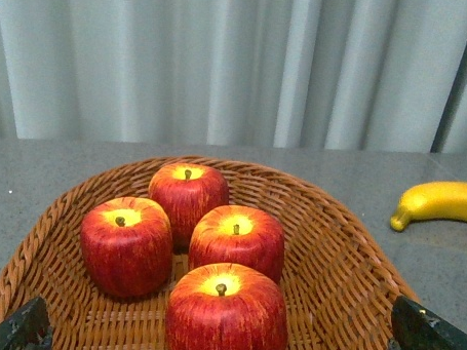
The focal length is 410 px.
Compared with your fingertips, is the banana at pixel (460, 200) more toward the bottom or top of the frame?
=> top
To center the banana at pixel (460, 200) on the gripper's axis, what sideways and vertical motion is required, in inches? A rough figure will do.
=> right by 12 inches, then down by 5 inches
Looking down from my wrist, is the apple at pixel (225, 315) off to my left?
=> nope
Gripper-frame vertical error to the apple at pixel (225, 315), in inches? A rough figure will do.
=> down by 3 inches
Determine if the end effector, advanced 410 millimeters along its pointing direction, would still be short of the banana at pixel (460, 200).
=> nope
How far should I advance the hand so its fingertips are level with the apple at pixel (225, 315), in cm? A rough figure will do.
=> around 8 centimeters
